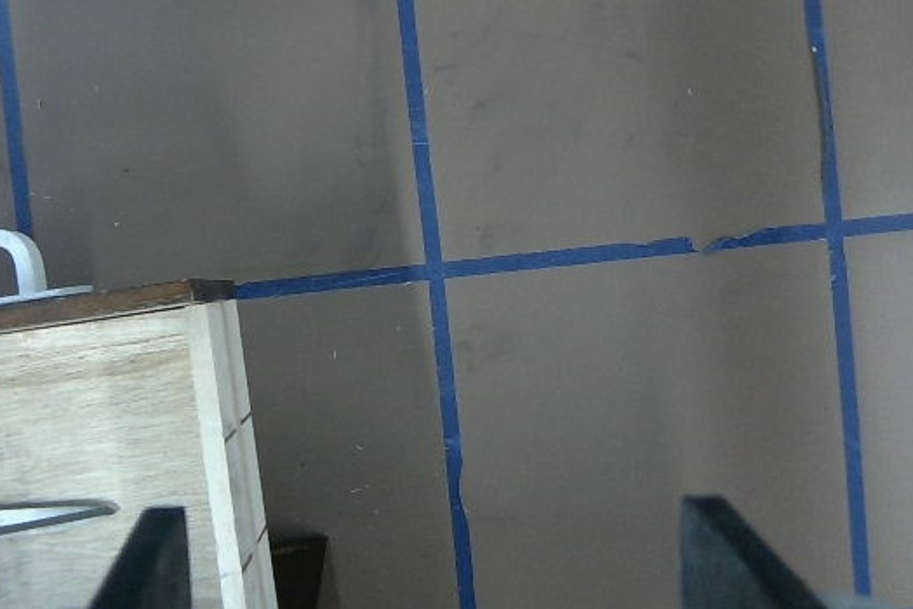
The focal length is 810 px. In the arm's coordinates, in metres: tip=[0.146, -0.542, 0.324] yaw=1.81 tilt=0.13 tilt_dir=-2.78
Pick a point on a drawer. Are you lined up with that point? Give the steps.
Drawer: at (37, 414)
Going straight down, the gripper lands at: (403, 335)
Gap right in the picture ≈ -0.173 m
Gap up in the picture ≈ -0.020 m
Picture right, in the arm's axes = (cos(yaw), sin(yaw)) = (cos(1.81), sin(1.81)) = (-0.237, 0.972)
Picture up, in the arm's axes = (-sin(yaw), cos(yaw)) = (-0.972, -0.237)
Move = gap right × picture right + gap up × picture up = -0.173 × (-0.237, 0.972) + (-0.020) × (-0.972, -0.237) = (0.060, -0.163) m
New position = tip + move = (0.146, -0.542) + (0.060, -0.163) = (0.206, -0.705) m
Distance to move = √(0.060² + (-0.163)²) = 0.174 m
Lined up (within 0.02 m)? 0.174 ≥ 0.02, so no
